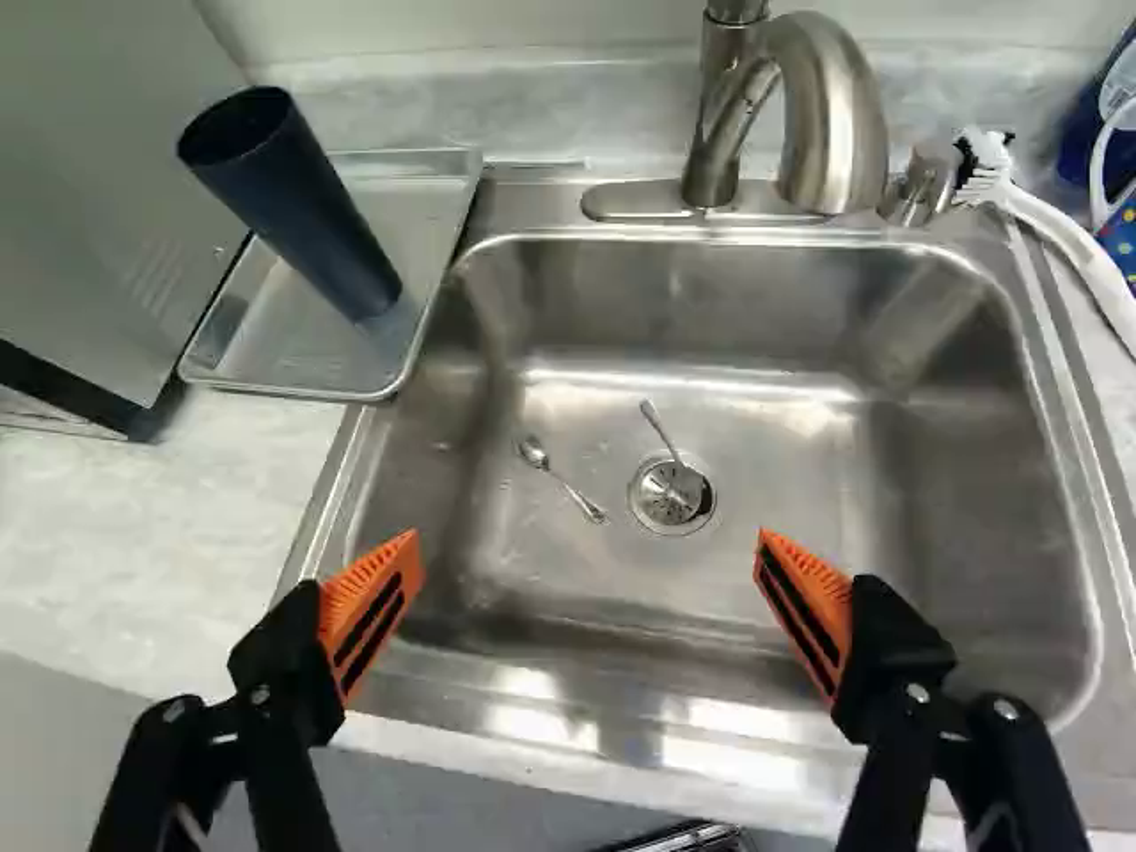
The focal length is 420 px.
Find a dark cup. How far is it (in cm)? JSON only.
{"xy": [313, 229], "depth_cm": 33.3}
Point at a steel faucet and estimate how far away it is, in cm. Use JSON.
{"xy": [835, 149], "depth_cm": 19.5}
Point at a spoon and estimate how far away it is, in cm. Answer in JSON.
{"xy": [529, 448], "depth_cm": 58.5}
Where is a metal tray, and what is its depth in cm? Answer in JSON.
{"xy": [270, 338], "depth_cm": 43.6}
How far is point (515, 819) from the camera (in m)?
0.982
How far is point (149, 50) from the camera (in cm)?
33.5
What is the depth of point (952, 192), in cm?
36.1
